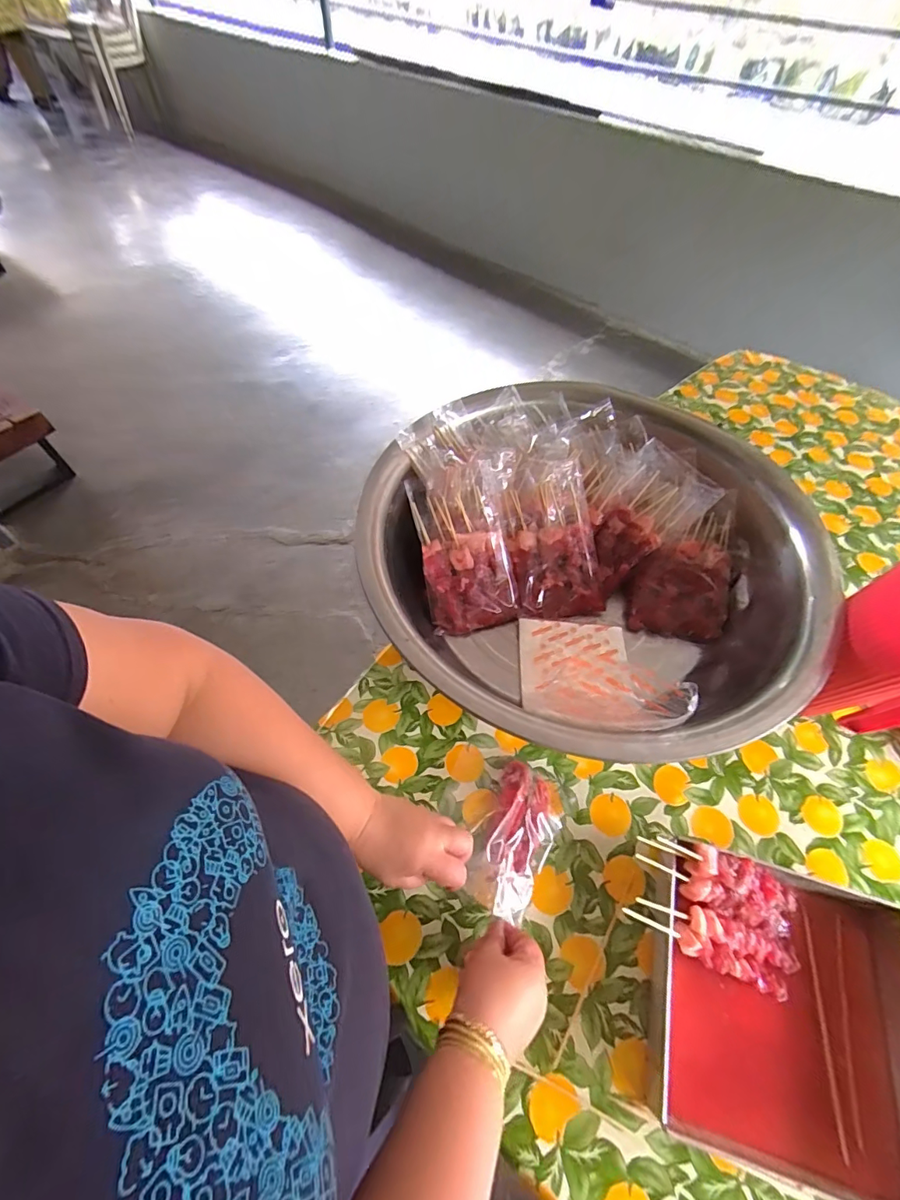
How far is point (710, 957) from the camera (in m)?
0.461
